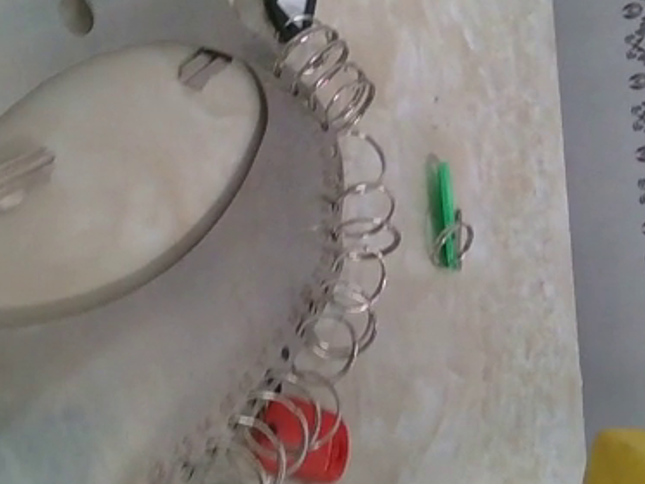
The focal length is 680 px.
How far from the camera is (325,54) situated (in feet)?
0.767

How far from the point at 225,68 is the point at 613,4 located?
0.491 m

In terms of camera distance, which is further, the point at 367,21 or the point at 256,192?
the point at 367,21

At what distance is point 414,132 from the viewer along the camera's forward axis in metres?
0.293

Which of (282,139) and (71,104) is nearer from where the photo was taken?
(71,104)

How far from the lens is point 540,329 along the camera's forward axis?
42.5 centimetres

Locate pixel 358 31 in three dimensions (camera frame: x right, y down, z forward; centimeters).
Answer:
(1.4, -8.1, 25.9)

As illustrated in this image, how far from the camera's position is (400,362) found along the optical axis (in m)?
0.269

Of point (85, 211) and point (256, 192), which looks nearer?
point (85, 211)

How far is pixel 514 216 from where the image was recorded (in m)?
0.400

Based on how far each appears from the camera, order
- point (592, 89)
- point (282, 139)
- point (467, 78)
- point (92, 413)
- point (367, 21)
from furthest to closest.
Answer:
point (592, 89) → point (467, 78) → point (367, 21) → point (282, 139) → point (92, 413)

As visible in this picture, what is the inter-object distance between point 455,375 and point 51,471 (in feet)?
0.689

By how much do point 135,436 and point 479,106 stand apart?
27.2cm

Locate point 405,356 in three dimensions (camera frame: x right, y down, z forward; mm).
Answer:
(32, 45, 272)

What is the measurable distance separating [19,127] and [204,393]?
80 mm

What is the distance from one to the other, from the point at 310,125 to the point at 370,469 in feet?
0.399

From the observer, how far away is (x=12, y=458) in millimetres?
129

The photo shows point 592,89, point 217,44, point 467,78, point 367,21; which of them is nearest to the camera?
point 217,44

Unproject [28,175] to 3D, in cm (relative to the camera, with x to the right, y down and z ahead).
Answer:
(-6.1, -1.4, 13.6)

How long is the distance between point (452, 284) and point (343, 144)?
103 mm

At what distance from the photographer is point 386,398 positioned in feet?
0.843

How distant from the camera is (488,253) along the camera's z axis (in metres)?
0.359

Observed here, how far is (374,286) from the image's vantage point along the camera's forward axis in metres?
0.256
